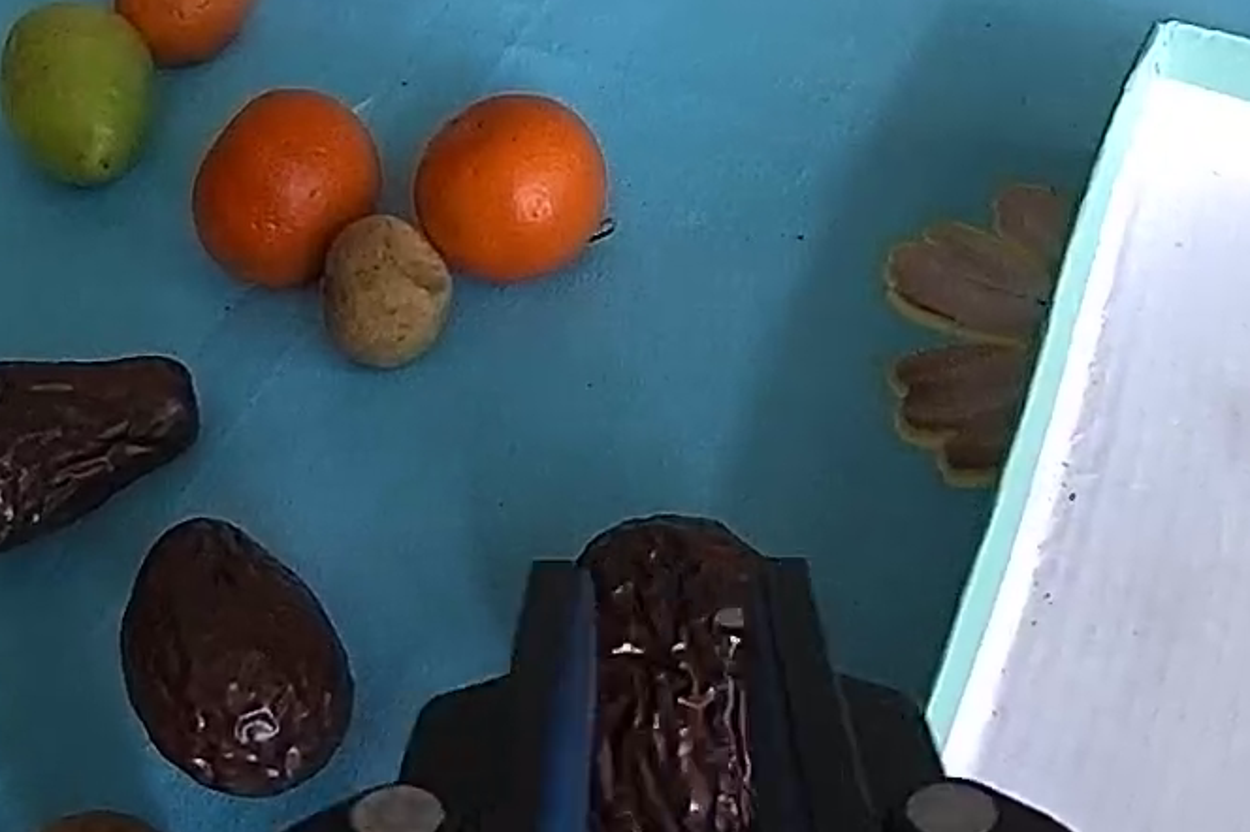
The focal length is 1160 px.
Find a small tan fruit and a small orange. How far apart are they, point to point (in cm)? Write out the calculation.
Small tan fruit: pixel (383, 273), depth ~ 19.7 cm
Small orange: pixel (509, 189), depth ~ 20.3 cm
Offset in the image plane ~ 2.6 cm
Depth offset = 20.3 - 19.7 = 0.6 cm
Total distance = sqrt(offset in the image plane**2 + depth offset**2) = sqrt(2.6**2 + 0.6**2) = 2.7 cm
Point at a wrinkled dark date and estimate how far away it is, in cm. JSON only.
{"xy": [676, 580], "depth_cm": 14.4}
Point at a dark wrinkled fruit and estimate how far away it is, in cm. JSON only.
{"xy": [6, 452], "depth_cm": 16.9}
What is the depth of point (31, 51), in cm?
23.5
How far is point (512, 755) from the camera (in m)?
0.085
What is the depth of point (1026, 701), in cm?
15.4
